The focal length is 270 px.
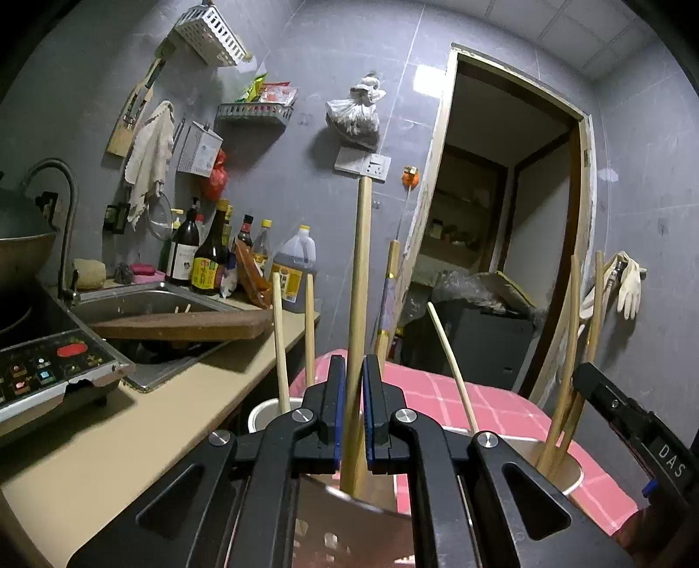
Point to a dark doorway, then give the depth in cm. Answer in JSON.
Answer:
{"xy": [503, 218], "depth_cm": 185.5}

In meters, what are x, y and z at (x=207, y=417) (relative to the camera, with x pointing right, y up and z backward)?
(-0.152, -0.131, -0.234)

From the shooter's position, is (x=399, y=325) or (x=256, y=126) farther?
(x=399, y=325)

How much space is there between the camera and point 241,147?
80.8 centimetres

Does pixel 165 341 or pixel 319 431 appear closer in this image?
pixel 319 431

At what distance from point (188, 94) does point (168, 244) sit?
480 mm

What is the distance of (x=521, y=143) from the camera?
144.0cm

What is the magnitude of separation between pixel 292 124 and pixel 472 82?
1.133 m

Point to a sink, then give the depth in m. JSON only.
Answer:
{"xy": [144, 301], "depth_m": 0.538}

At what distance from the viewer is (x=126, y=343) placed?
312mm

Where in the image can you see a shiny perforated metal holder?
[350,524]

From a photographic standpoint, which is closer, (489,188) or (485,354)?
(485,354)

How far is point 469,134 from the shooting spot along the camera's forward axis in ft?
5.554

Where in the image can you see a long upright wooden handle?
(361, 262)

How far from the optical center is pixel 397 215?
812mm

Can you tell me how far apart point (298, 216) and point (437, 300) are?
37.36 inches

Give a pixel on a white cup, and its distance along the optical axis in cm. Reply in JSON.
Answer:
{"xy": [262, 415], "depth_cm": 11.2}

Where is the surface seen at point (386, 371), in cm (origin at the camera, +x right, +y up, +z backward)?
(6.7, -14.2, -48.5)

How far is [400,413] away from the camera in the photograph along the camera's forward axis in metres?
0.078

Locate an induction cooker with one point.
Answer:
(48, 367)

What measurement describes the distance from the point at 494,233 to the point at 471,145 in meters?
0.770

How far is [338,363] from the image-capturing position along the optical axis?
0.383ft

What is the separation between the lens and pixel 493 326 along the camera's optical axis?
1.193 meters
